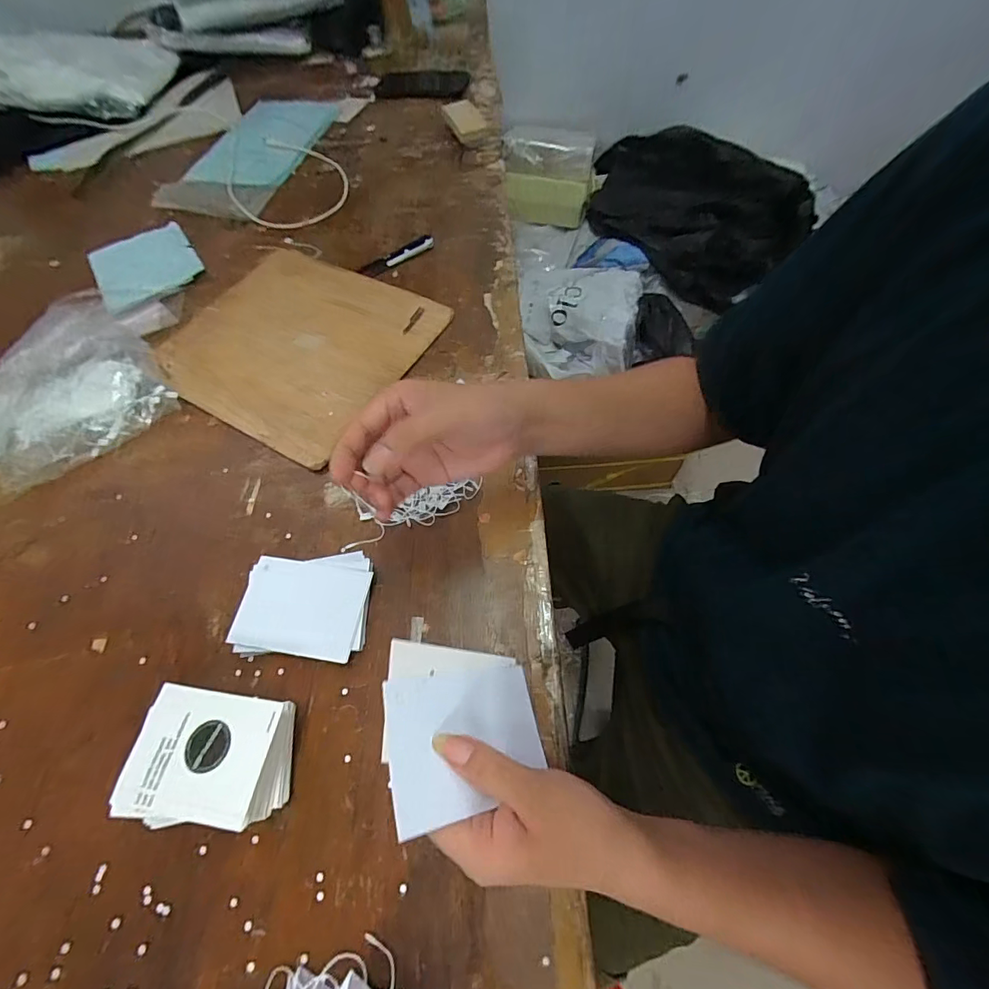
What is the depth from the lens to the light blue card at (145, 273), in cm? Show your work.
Edge pixels: (96, 285), (194, 248)
Real size across the view ≈ 13.7 cm
Apparent size = √((194 - 96)² + (285 - 248)²) = 105 px
Focal length ≈ 450 px
Distance = focal length × real size / apparent size = 450 × 13.7 / 105 = 58.7 cm
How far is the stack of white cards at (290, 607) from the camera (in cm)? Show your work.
Edge pixels: (230, 627), (365, 626)
Real size across the view ≈ 11.0 cm
Apparent size = √((365 - 230)² + (627 - 626)²) = 135 px
Distance = focal length × real size / apparent size = 450 × 11.0 / 135 = 36.7 cm
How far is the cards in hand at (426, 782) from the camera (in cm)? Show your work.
Edge pixels: (405, 641), (405, 843)
Real size across the view ≈ 11.6 cm
Apparent size = 843 - 641 = 202 px
Distance = focal length × real size / apparent size = 450 × 11.6 / 202 = 25.8 cm
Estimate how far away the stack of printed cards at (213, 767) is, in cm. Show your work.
Edge pixels: (119, 773), (292, 771)
Real size across the view ≈ 11.7 cm
Apparent size = √((292 - 119)² + (773 - 771)²) = 173 px
Distance = focal length × real size / apparent size = 450 × 11.7 / 173 = 30.4 cm
